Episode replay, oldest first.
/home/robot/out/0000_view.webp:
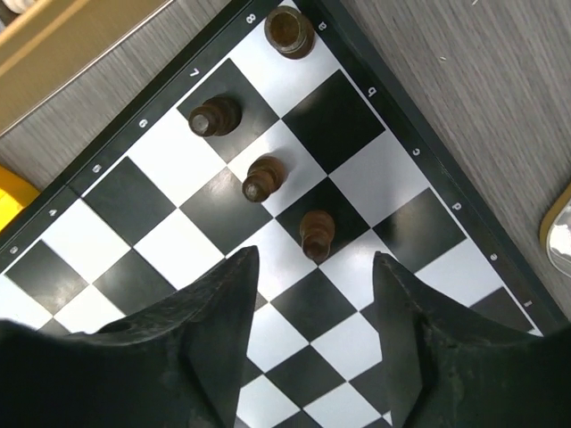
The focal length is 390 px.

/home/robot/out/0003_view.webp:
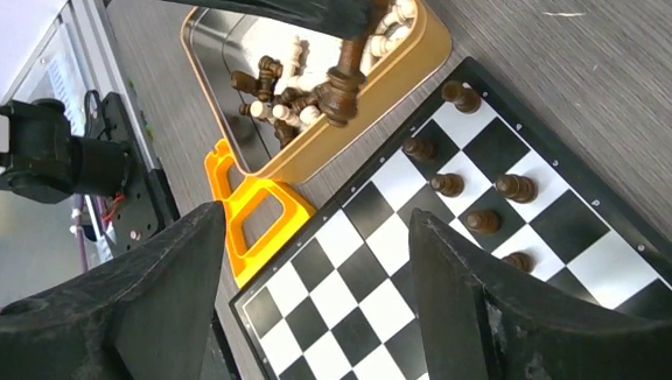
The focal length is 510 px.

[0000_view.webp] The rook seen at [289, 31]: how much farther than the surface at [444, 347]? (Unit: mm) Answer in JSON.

{"result_mm": 65}

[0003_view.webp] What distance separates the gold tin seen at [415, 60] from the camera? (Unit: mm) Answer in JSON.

{"result_mm": 344}

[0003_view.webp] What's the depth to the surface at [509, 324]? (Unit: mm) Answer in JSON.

{"result_mm": 70}

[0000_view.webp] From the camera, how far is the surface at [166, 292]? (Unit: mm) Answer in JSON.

{"result_mm": 200}

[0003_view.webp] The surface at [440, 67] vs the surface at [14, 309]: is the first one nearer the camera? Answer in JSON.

{"result": false}

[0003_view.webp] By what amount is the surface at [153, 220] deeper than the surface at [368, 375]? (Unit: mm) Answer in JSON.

{"result_mm": 162}

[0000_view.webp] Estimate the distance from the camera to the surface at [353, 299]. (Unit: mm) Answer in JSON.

{"result_mm": 188}

